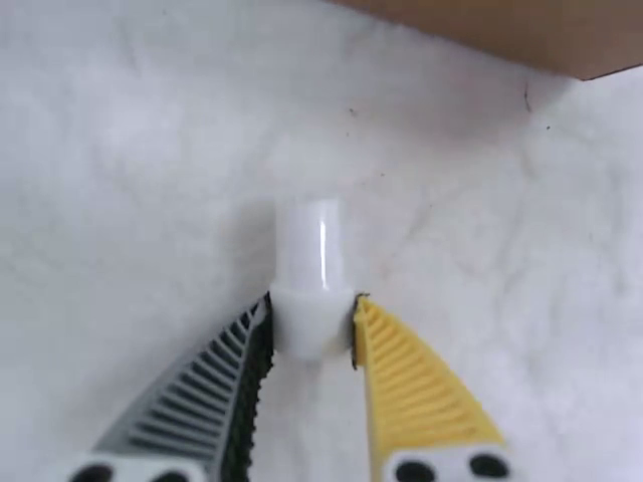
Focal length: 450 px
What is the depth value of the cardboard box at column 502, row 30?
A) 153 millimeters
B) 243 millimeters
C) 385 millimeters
A
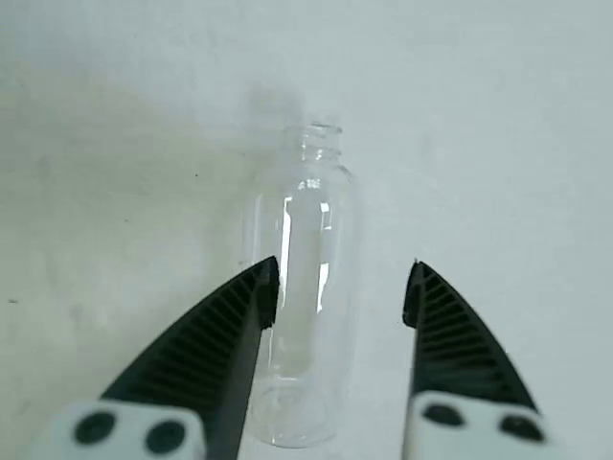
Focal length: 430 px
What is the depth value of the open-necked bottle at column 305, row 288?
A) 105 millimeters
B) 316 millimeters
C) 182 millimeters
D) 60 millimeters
C
